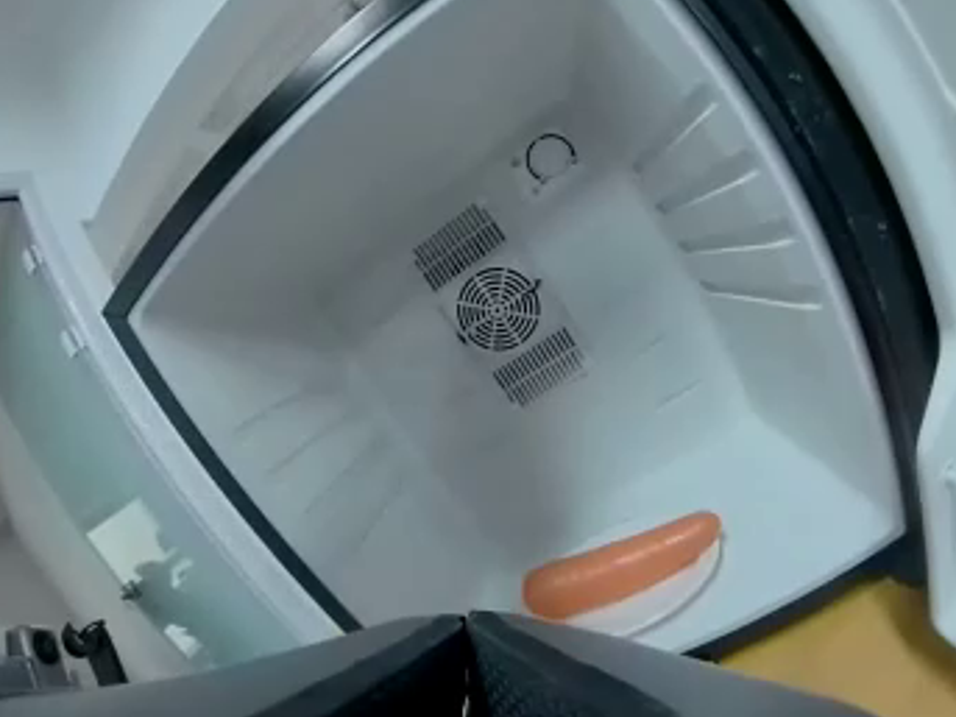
Side to side, the width of the round fan grille located at x=497, y=302 is about 0.08 m.
The distance from the camera to the sausage located at x=622, y=570 is 0.32 m.
The round fan grille located at x=497, y=302 sits 0.41 m from the camera.
